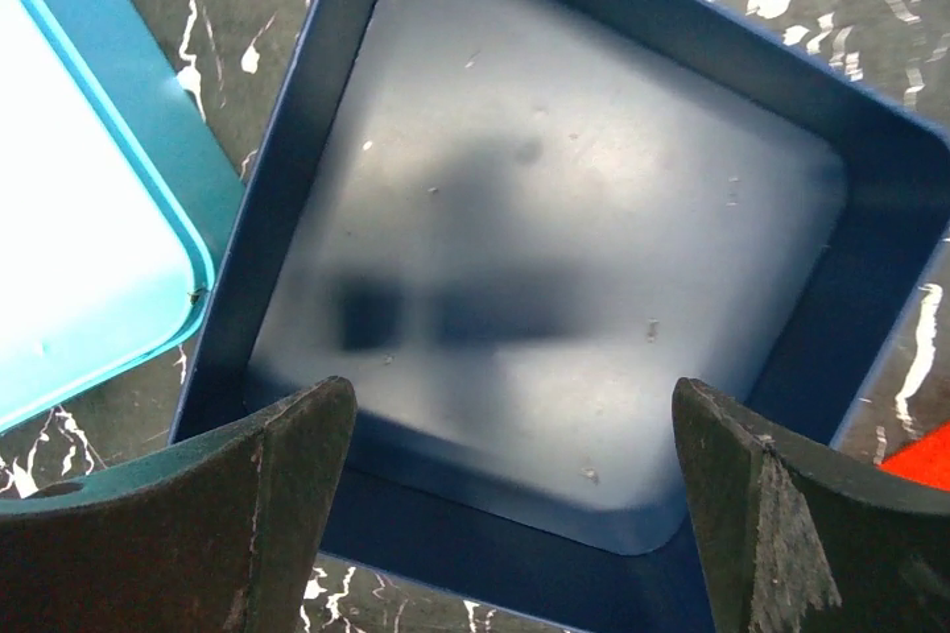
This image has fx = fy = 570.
The navy tray at (582,207): how far in front of the fingers, along the direction the hand points? Roughly is fine. Tell me briefly.
=> The navy tray at (582,207) is 0.08 m ahead.
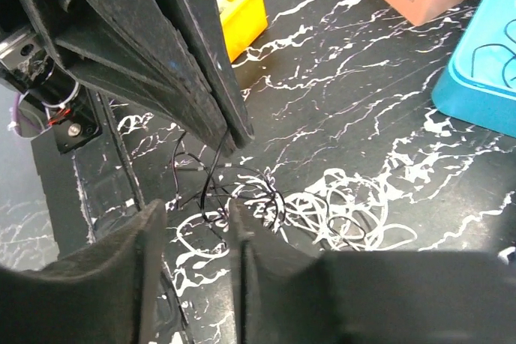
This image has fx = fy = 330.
The light blue tray at (472,97): how far in front of the fingers, along the direction the hand points? Roughly is fine. Tell me briefly.
=> The light blue tray at (472,97) is 0.15 m ahead.
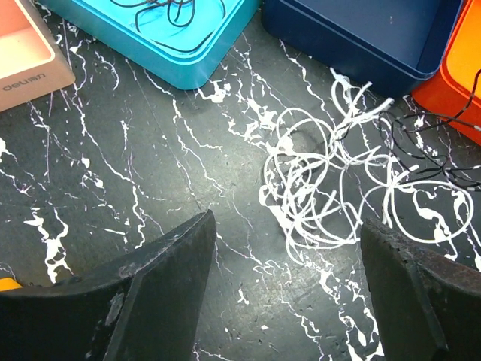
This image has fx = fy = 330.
The dark blue tray at (381,29): how far in front of the fingers, along the direction the hand points? Roughly is fine. Tell me briefly.
=> The dark blue tray at (381,29) is 0.30 m ahead.
